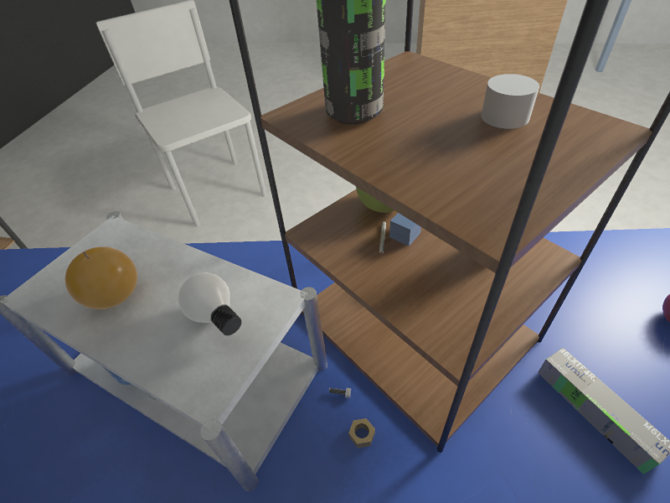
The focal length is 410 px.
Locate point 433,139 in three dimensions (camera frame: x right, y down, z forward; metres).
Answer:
(0.098, -0.111, 0.405)

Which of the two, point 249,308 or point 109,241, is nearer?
point 249,308

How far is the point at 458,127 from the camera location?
1.370ft

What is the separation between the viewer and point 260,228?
201.0 cm

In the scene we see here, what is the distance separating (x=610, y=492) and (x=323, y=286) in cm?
50.6

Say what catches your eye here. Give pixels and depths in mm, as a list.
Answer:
- bulb (208, 302): 462 mm
- cylinder (509, 101): 391 mm
- nut (362, 425): 577 mm
- cube (404, 230): 544 mm

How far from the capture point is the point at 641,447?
507mm

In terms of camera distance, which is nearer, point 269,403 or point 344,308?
point 269,403

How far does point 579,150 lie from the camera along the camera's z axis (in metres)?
0.38

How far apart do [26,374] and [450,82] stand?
791 mm

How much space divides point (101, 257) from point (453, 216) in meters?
0.41

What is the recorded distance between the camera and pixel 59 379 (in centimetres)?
66.9

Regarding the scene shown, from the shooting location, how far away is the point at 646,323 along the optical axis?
2.205 ft

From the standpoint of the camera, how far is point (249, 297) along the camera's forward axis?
1.718 ft

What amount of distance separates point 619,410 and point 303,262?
21.64 inches

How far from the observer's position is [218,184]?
7.513ft

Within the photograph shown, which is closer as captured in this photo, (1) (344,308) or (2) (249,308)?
(2) (249,308)

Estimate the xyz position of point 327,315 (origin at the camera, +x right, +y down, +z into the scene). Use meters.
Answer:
(-0.014, 0.111, 0.707)
